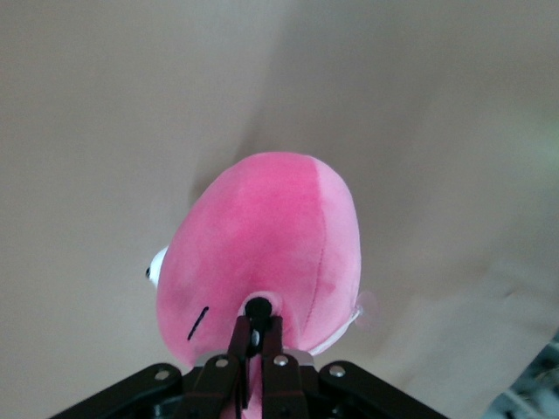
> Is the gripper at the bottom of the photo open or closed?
The gripper's fingers look closed, with their tips together at the soft object.
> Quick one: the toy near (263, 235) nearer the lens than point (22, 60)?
yes
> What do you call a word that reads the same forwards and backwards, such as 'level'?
A palindrome
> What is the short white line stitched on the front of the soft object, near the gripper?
The short stitched line is black, not white.
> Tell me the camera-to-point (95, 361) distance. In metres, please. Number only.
0.667
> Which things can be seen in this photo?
A plush toy, a gripper and a plain pale surface
